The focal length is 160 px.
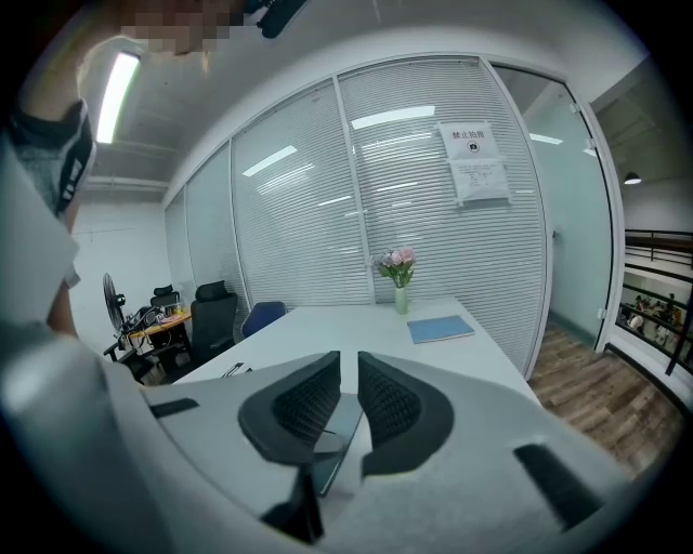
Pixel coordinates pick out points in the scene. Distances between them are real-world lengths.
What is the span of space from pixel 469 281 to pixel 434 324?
0.40 metres

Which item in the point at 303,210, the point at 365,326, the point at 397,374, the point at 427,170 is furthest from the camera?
the point at 303,210

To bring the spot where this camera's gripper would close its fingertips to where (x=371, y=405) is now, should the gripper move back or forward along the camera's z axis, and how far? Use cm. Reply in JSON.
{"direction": "back", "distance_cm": 2.2}

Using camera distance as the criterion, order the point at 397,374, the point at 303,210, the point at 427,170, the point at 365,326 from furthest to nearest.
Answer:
1. the point at 303,210
2. the point at 427,170
3. the point at 365,326
4. the point at 397,374

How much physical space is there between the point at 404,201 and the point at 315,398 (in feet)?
2.99

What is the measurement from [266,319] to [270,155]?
1217mm

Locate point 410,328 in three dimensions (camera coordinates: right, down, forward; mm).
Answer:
(230, 212, 577)

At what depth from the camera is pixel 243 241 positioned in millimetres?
1215

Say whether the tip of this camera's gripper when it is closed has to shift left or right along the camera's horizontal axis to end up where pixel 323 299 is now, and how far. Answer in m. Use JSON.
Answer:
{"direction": "left", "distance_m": 0.169}

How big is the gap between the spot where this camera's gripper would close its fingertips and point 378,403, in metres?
0.04

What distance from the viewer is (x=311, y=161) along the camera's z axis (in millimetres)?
924

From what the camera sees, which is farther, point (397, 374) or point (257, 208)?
point (257, 208)

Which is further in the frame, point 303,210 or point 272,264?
point 272,264

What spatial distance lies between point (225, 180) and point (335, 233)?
1264 mm

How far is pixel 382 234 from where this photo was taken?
87.4cm

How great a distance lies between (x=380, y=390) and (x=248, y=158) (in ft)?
5.50

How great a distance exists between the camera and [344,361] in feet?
1.50

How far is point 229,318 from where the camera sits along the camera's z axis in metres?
1.19

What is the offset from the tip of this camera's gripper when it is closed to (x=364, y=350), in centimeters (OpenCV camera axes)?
(5.4, 20.2, 39.8)

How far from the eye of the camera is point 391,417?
0.07 metres

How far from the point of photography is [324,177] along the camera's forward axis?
3.013ft

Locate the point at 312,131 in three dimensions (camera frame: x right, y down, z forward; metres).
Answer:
(-0.254, -0.954, 0.885)

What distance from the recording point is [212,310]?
1188mm

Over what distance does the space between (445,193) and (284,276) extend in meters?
1.14

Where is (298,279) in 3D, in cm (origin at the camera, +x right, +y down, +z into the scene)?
(-35.6, 5.0, 109.4)

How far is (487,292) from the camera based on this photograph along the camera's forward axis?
28.75 inches

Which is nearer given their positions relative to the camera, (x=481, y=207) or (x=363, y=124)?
(x=481, y=207)
